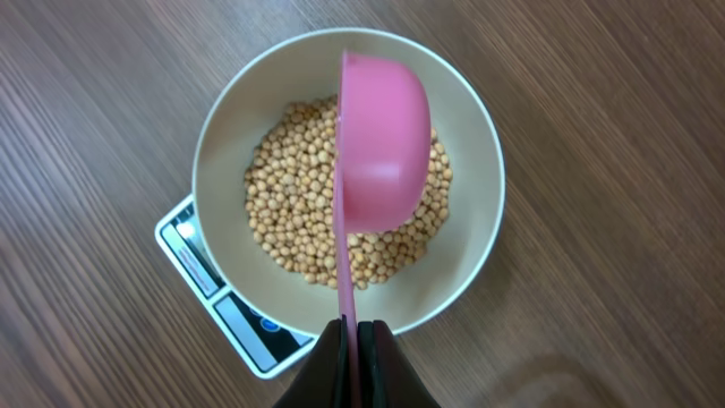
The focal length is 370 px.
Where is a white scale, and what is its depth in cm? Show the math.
Position in the image: (270, 347)
Edges: (164, 217), (290, 364)
Span in pixels = sqrt((290 - 164)**2 + (364 - 217)**2) = 194 px
Real span ~ 15.2 cm
Distance = focal length * real span / span in pixels = 370 * 15.2 / 194 = 29.0 cm
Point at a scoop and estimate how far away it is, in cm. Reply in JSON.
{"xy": [383, 112], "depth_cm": 12.0}
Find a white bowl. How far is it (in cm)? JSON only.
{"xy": [290, 74], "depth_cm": 21.9}
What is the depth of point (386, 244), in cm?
24.5
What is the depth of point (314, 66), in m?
0.219
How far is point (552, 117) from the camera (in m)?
0.292
